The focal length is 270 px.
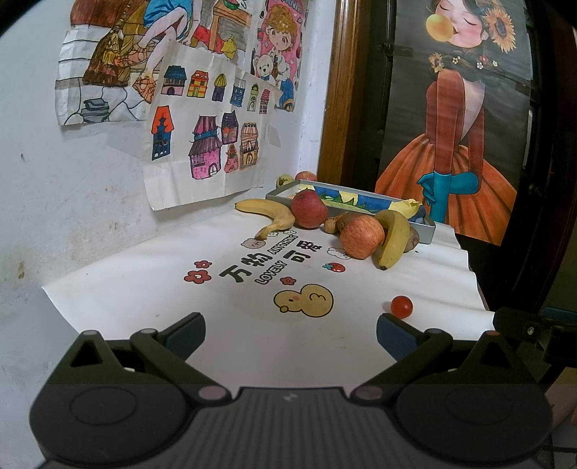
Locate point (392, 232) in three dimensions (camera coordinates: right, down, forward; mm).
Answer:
(152, -27, 380)

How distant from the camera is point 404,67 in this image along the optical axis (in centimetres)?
76.6

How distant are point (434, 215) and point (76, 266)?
1087 mm

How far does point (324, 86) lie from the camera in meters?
0.722

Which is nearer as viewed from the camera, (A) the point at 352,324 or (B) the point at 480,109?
(A) the point at 352,324

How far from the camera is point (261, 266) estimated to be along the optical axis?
0.342 metres

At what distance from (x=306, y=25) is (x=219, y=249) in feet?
2.362

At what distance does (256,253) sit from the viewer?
373 millimetres

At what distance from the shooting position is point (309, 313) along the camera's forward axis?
0.264 metres

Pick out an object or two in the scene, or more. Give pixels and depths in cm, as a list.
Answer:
- white mat (144,289): 25.6 cm

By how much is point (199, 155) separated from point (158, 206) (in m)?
0.123

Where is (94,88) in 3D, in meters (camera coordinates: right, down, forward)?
(-0.227, -0.187, 0.202)

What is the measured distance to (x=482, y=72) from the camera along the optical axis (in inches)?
25.52

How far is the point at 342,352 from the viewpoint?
0.218 meters

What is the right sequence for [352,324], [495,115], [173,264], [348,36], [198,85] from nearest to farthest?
[352,324]
[173,264]
[198,85]
[348,36]
[495,115]

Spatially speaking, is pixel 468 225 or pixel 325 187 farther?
pixel 468 225

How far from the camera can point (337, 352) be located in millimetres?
218

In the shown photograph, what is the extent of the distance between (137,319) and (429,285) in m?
0.366
